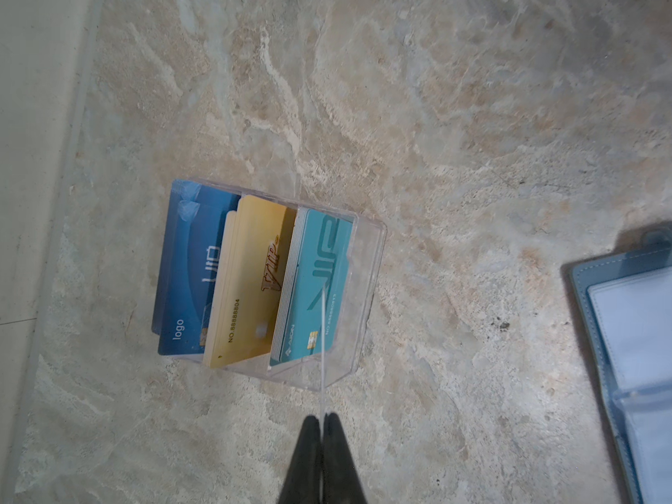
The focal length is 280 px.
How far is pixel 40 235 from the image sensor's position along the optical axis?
271 mm

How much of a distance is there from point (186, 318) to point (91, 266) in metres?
0.167

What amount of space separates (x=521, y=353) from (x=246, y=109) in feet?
0.852

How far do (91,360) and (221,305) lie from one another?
0.207 m

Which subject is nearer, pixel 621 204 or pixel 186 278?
pixel 186 278

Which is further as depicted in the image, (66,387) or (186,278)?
(66,387)

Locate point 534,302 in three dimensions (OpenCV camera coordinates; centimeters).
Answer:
(12.9, 3.2, 19.1)

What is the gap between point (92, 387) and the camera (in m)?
0.251

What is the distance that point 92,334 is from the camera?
25.0cm

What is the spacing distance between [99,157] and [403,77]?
268 mm

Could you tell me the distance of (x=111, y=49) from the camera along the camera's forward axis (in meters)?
0.246

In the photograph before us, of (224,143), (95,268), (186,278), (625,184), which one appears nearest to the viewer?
(186,278)

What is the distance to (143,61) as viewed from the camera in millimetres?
241

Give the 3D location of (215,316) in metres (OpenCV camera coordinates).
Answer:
(-0.068, 0.034, 0.153)

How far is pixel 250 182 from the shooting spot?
22.4 centimetres

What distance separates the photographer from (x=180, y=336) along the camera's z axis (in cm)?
16.1

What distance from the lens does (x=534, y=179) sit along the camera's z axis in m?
0.191
